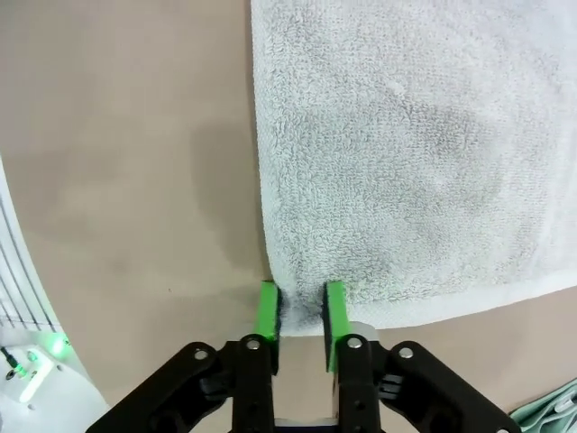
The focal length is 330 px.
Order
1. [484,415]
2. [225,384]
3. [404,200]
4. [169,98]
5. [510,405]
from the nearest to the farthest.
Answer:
[484,415]
[225,384]
[169,98]
[404,200]
[510,405]

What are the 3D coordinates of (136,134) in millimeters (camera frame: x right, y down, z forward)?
(-63, -36, 121)

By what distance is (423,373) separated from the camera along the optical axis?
87 mm

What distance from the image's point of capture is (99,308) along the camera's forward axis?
0.508 ft

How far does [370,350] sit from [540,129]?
13.9 centimetres

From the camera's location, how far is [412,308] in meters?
0.165

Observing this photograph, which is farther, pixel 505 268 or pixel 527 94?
pixel 505 268

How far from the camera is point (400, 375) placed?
9.2 centimetres

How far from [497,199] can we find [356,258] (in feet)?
0.260

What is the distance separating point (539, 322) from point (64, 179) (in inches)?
12.27

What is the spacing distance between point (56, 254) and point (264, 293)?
0.112m

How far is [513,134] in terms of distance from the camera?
0.129m

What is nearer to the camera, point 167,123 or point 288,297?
point 167,123

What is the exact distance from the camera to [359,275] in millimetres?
154

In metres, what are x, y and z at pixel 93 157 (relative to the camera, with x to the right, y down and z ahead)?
(-0.085, -0.028, 0.122)

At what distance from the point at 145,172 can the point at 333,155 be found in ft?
0.257

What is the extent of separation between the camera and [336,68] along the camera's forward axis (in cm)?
11.6

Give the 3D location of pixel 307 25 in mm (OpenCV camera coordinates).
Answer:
(7, -74, 108)

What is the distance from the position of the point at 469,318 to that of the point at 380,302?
67 mm

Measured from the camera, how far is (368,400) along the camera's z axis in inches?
3.06

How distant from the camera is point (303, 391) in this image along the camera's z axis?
18.8 cm

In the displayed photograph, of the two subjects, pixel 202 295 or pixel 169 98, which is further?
pixel 202 295

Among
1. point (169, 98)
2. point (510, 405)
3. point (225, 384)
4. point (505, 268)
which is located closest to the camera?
point (225, 384)
